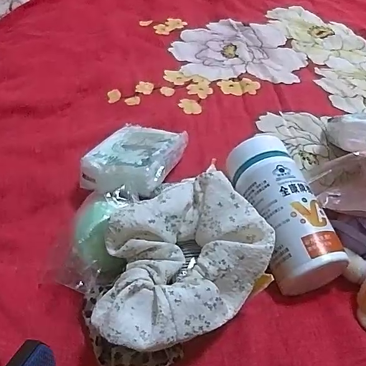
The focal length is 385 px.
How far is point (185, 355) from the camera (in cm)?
21.2
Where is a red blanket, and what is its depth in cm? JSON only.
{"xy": [26, 131], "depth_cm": 30.8}
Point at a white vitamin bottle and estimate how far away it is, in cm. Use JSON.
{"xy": [291, 215], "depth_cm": 23.8}
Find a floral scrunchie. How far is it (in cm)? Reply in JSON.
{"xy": [175, 262], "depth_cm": 20.2}
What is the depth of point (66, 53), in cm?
39.1
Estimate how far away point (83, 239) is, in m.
0.206
